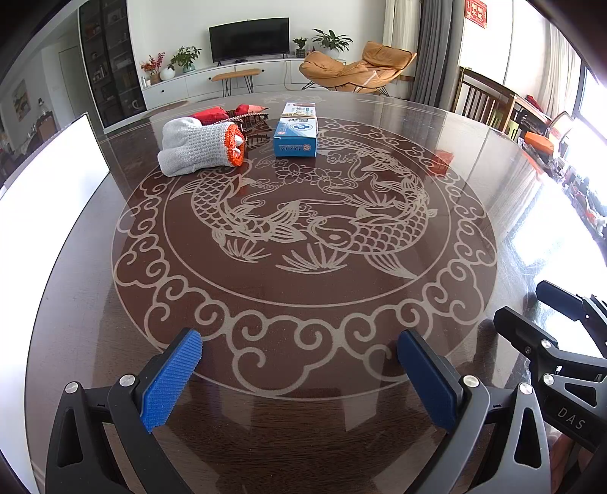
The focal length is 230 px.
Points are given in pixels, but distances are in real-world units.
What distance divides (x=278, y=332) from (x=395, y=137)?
282mm

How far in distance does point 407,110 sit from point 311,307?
445 millimetres

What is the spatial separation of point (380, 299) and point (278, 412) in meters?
0.082

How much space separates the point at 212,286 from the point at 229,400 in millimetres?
66

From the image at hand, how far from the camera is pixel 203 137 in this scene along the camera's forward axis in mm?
177

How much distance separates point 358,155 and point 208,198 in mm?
155

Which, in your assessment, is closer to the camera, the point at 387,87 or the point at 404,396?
the point at 404,396

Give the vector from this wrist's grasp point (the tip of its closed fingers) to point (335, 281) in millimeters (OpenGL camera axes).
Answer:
(23, 25, -3)

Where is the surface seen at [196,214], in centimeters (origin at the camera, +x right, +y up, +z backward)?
(-7.9, 3.8, -16.8)

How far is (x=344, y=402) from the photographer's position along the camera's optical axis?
0.095 metres

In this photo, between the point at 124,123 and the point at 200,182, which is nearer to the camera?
the point at 200,182

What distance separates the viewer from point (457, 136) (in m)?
0.295

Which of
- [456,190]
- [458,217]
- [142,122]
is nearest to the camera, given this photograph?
[458,217]

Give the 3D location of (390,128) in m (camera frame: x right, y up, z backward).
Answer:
(0.133, 0.194, -0.275)

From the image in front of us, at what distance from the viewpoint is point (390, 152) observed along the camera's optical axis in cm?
22.8

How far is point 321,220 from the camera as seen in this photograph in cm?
16.2

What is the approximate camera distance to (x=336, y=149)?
0.226 metres

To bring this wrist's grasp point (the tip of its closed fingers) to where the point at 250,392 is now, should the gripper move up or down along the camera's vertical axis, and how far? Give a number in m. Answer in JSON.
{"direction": "down", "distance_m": 0.027}

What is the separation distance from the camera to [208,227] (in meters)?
0.160

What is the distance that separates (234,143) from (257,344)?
0.544 feet

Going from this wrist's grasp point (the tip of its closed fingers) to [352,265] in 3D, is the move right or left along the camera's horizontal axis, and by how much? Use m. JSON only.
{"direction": "right", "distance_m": 0.034}

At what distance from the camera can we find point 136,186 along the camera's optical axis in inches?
7.93

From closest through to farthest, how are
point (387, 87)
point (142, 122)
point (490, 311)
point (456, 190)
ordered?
1. point (490, 311)
2. point (456, 190)
3. point (142, 122)
4. point (387, 87)

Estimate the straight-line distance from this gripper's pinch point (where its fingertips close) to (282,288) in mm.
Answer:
23

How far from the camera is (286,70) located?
1887 mm

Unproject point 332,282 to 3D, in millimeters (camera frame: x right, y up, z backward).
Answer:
(20, -11, -133)
